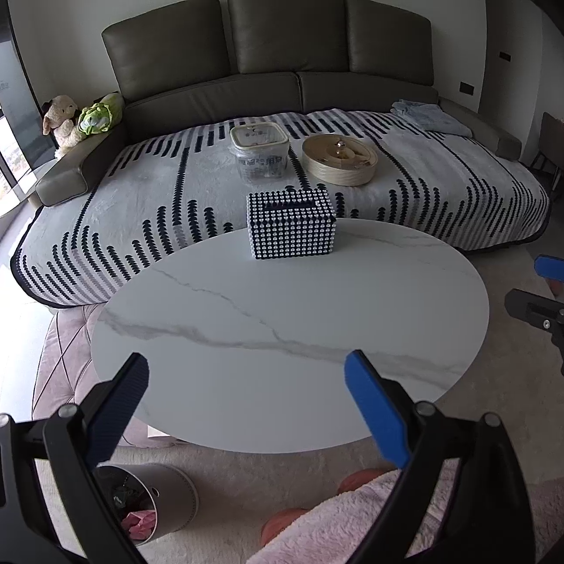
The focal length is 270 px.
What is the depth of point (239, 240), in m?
0.665
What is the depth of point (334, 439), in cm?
36.8
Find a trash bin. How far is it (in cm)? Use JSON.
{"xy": [157, 501], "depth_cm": 42.1}
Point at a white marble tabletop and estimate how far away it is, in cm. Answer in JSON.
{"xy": [288, 313], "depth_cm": 52.5}
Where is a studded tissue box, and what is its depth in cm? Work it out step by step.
Location: (291, 225)
Edges: (247, 224), (335, 219)
Apparent span = √((335 - 247)² + (224 - 219)²) = 88 px
Actual span ≈ 18.4 cm
Distance = focal length · actual span / apparent span = 270 · 18.4 / 88 = 56.5 cm
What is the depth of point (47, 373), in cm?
80.5
